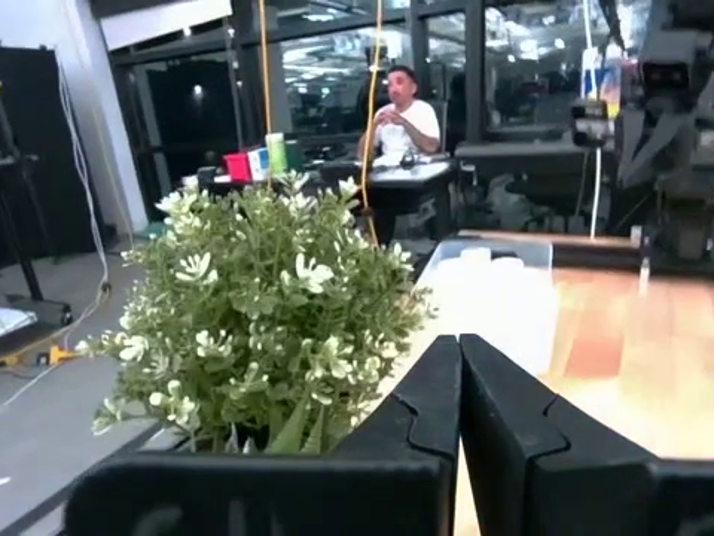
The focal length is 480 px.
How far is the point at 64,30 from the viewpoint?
4.121 metres

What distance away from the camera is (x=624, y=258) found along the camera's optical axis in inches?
26.65

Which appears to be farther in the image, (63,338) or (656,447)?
(63,338)

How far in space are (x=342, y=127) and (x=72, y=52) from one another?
7.772 feet

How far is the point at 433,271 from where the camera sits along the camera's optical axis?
0.553m

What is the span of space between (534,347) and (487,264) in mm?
142

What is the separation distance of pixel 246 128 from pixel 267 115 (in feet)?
0.838

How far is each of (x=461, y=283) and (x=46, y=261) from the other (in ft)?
14.297

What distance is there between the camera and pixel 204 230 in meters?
0.255

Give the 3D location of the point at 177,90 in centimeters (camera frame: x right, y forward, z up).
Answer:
(-151.9, 426.0, 151.8)

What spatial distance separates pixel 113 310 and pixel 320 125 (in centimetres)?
199.1

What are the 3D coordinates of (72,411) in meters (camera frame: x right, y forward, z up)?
(-1.189, 2.108, -0.604)

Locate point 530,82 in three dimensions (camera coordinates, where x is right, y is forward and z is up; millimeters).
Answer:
(1178, 3181, 1256)

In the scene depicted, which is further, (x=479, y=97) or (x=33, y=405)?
(x=33, y=405)

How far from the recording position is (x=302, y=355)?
0.245 meters

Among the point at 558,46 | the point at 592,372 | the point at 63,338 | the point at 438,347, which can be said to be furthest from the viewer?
the point at 558,46

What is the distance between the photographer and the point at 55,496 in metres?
1.622

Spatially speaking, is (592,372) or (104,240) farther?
(104,240)

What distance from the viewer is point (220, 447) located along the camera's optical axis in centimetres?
25.6

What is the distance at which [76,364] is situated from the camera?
253.3cm

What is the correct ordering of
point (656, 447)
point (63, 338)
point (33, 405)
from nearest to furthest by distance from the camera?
point (656, 447) < point (33, 405) < point (63, 338)

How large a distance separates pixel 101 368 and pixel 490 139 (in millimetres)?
2184

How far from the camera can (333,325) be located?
0.836 feet
